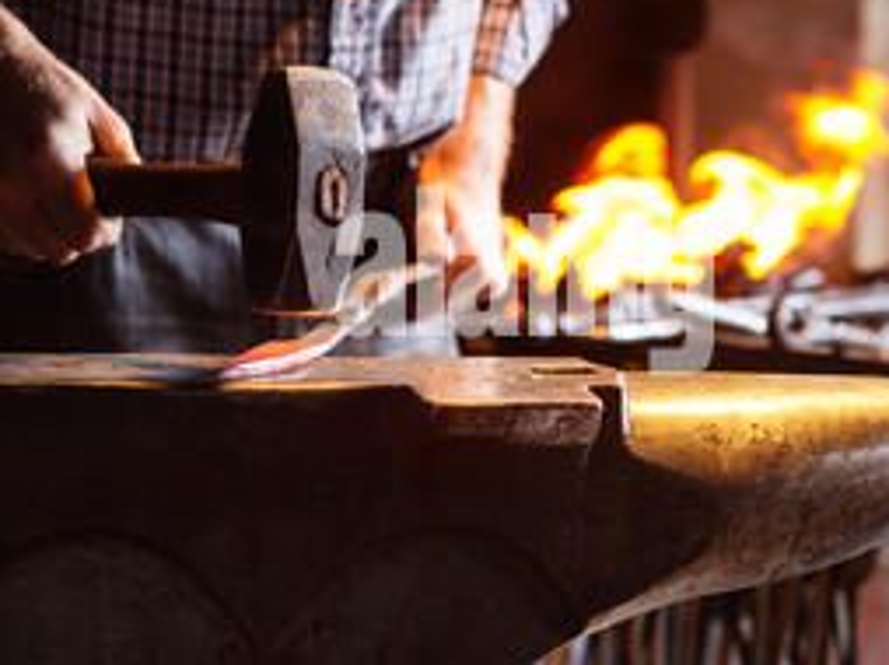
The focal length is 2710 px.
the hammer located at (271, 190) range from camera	1.96 metres
